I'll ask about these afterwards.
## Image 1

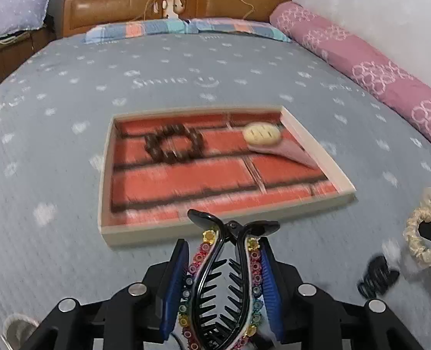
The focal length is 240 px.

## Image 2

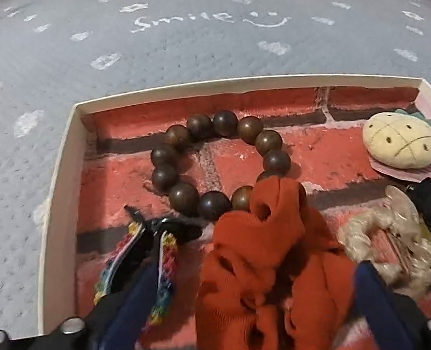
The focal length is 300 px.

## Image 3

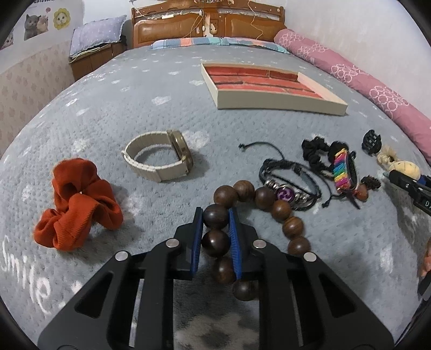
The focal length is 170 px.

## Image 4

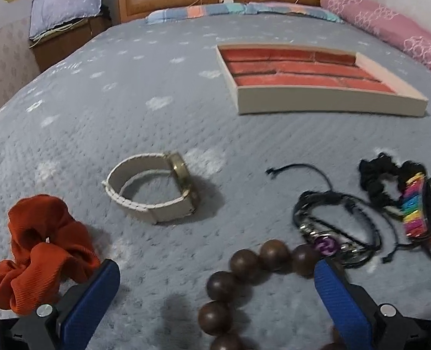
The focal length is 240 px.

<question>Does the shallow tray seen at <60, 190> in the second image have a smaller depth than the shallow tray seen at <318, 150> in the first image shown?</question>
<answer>yes</answer>
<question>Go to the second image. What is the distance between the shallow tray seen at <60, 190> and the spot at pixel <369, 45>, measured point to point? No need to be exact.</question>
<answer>42 cm</answer>
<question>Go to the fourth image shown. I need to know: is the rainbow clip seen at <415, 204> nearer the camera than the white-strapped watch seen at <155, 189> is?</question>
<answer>yes</answer>
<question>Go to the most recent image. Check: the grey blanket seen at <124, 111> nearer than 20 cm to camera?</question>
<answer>no</answer>
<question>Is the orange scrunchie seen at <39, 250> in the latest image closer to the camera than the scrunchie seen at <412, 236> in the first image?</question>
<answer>yes</answer>
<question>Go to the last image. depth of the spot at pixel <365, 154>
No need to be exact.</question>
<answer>21 cm</answer>
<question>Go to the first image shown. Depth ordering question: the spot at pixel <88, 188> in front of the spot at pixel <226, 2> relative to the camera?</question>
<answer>yes</answer>
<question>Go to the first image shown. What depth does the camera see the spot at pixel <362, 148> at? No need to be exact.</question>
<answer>43 cm</answer>
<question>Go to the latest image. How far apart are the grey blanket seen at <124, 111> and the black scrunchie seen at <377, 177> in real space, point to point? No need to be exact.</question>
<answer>31 cm</answer>
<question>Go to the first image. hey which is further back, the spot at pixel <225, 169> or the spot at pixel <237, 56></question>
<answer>the spot at pixel <237, 56></answer>
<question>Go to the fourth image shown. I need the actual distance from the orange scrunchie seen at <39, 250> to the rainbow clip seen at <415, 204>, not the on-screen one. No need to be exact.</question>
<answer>26 cm</answer>
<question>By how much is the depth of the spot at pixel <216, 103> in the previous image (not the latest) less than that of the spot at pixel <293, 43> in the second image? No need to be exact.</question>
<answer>8 cm</answer>
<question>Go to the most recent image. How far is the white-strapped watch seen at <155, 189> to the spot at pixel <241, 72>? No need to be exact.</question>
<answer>28 cm</answer>
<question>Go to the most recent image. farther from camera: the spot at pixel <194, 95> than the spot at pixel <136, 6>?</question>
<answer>no</answer>
